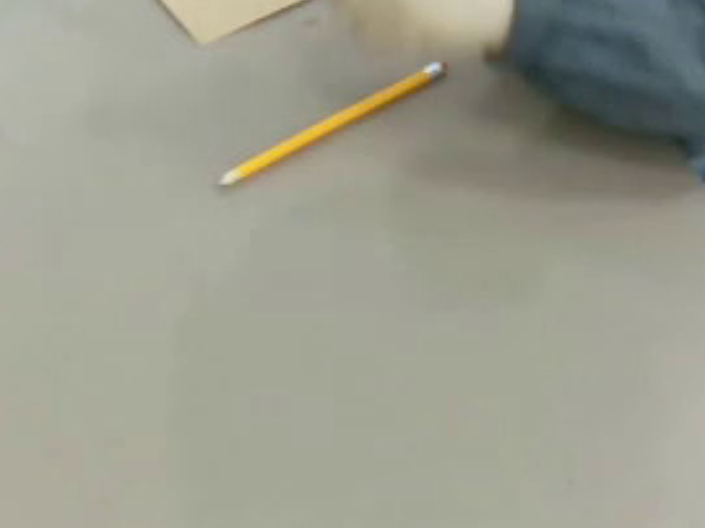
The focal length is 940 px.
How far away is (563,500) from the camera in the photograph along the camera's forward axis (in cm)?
49.5

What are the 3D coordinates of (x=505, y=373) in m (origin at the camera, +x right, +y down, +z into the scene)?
(0.087, 0.061, 0.529)

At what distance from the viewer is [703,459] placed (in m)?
0.517

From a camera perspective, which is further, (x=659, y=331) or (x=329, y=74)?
(x=329, y=74)

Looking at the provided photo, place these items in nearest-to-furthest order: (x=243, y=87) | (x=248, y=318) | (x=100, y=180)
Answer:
(x=248, y=318), (x=100, y=180), (x=243, y=87)

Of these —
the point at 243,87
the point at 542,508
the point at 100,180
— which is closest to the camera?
the point at 542,508

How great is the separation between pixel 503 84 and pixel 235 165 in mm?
196

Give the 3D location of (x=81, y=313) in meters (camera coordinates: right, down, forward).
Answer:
(-0.152, 0.026, 0.516)

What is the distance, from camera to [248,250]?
549 mm

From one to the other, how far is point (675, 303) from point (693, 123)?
4.48 inches

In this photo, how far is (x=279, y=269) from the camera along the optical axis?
545 millimetres

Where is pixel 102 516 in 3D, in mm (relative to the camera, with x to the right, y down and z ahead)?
(-128, 128, 460)

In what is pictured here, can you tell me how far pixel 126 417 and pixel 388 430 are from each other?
0.141 m

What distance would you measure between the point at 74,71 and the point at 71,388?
0.229 m

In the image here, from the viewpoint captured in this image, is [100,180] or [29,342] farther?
[100,180]

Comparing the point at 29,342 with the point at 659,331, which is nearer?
the point at 29,342

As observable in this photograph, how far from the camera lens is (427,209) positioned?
579mm

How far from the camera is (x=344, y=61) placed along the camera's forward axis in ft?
2.075

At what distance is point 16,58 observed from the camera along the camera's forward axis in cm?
60.4

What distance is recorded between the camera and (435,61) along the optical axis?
2.107 ft

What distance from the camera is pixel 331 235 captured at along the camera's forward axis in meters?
0.561

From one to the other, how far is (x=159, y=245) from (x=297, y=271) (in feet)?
0.269

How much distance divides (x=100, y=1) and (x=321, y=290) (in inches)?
10.88
